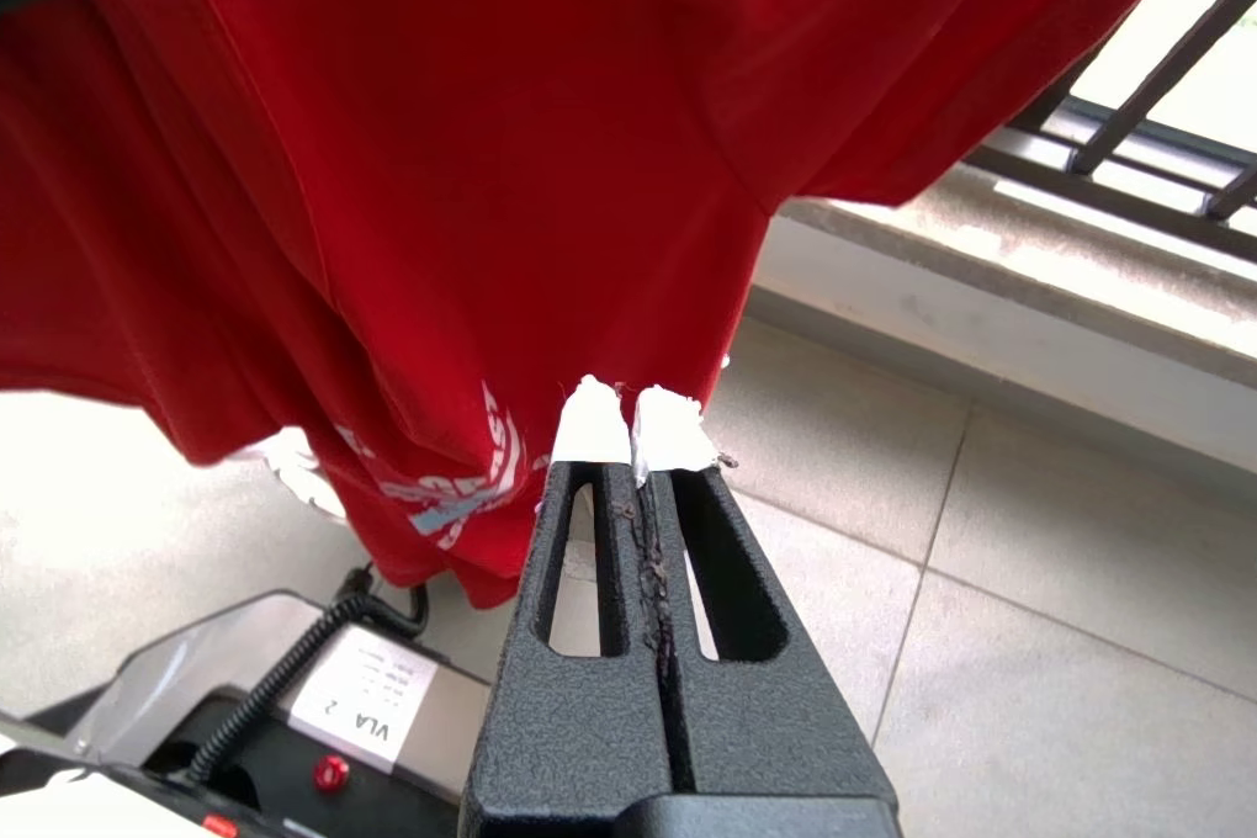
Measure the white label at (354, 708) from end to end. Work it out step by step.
True span: about 9.7 cm
Endpoints: (337, 746), (386, 639)
Span in the image = sqrt((386 - 337)^2 + (746 - 639)^2) = 118 px
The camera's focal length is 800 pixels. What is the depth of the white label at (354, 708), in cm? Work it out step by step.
Distance from the camera = focal length * true span / span in the image = 800 * 9.7 / 118 = 65.8 cm
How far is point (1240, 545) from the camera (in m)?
0.987
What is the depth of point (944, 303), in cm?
91.1
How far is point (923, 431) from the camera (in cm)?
104.3
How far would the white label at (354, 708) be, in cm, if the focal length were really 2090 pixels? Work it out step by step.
Distance from the camera = focal length * true span / span in the image = 2090 * 9.7 / 118 = 171.8 cm
